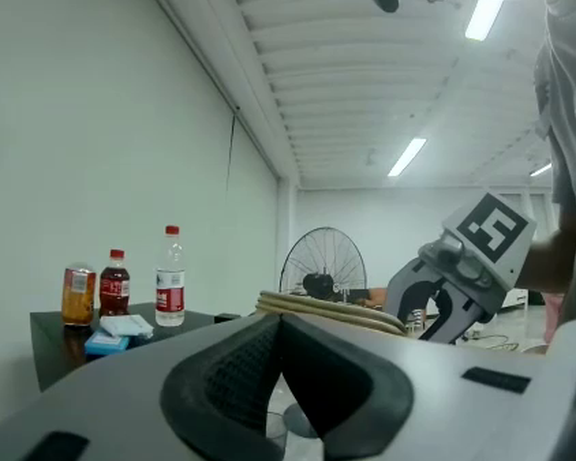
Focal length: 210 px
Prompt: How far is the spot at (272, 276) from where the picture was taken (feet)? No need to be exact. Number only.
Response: 10

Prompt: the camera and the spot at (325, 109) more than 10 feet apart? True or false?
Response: false

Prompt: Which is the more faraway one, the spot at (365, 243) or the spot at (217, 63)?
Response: spot at (365, 243)

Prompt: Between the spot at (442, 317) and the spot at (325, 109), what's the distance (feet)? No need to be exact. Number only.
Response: 8

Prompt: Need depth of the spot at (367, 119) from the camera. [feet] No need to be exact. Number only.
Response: 8

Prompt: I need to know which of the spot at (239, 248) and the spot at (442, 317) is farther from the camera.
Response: spot at (239, 248)

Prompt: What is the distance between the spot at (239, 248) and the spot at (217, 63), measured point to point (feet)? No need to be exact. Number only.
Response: 5

